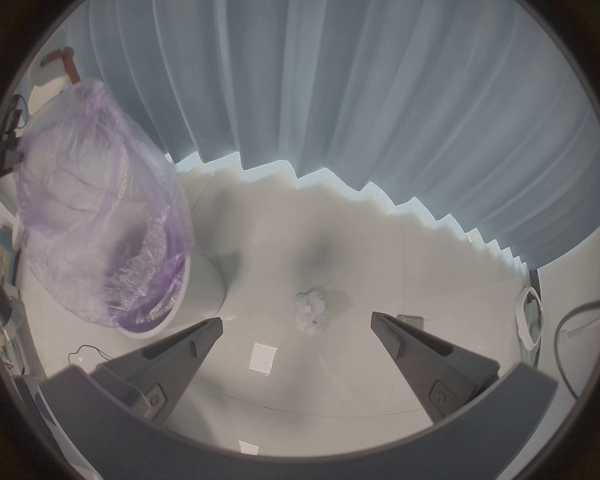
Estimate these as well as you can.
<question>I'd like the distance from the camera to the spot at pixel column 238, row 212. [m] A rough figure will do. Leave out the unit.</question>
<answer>0.54</answer>
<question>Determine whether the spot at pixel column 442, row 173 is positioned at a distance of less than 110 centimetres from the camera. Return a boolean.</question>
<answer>True</answer>
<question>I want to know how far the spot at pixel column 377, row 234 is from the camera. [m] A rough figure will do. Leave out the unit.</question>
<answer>0.55</answer>
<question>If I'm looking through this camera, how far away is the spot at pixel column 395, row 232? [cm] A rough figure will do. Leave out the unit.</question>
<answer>56</answer>
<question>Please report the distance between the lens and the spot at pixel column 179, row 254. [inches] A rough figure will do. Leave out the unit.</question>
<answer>9</answer>
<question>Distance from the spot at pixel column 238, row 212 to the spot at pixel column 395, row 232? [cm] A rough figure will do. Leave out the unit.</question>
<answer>58</answer>
